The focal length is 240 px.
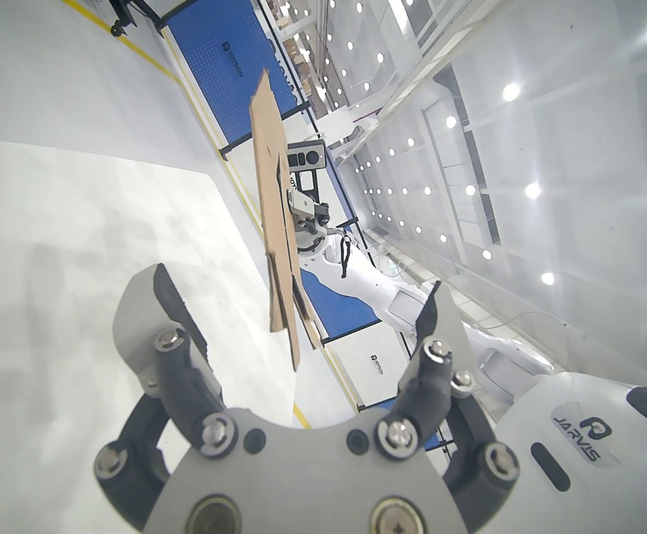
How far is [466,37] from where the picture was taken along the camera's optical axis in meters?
3.312

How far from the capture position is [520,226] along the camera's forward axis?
388.6 cm

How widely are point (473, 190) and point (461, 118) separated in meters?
1.323

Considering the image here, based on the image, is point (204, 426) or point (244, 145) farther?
point (244, 145)

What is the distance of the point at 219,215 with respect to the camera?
1.966 feet

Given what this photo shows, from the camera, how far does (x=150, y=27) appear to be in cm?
227.4

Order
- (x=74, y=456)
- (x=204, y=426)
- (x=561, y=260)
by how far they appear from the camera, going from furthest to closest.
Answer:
(x=561, y=260) > (x=74, y=456) > (x=204, y=426)

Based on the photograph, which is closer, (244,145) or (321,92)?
(244,145)

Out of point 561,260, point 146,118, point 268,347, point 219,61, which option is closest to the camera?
point 268,347

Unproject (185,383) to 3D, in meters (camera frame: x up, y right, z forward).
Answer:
(-0.033, -0.037, 0.070)

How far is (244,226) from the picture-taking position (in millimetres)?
2618

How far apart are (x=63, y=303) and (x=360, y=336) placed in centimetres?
355.3

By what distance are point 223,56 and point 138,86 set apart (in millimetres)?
1402

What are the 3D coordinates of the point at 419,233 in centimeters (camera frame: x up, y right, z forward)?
(103.8, 303.9, 660.6)

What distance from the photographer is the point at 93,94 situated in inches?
46.62

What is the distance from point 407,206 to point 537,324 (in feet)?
13.178

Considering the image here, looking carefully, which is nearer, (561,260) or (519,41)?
(519,41)

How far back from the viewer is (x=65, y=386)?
177mm

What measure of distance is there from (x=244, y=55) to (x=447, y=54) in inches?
133.01

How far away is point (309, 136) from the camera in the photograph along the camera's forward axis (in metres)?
2.759

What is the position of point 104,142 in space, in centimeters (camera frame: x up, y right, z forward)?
(64.8, -103.2, 115.3)

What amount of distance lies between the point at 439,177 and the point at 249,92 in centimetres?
434.7

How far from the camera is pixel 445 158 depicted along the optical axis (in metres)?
4.830
